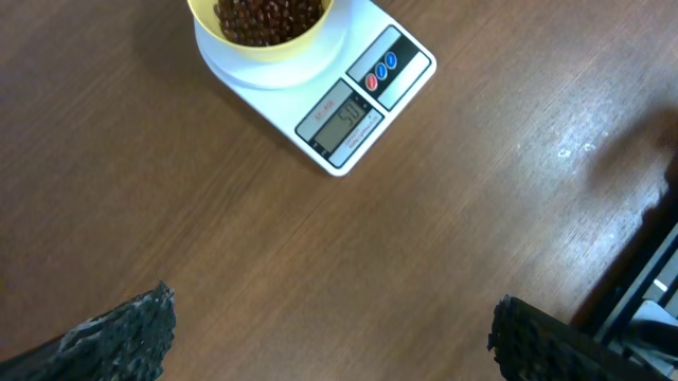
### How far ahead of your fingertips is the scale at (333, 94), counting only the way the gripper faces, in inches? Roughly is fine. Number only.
10

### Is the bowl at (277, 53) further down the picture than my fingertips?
no

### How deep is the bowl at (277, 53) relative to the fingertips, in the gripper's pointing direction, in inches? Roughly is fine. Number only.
9

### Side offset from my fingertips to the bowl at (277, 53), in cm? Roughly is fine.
5 left

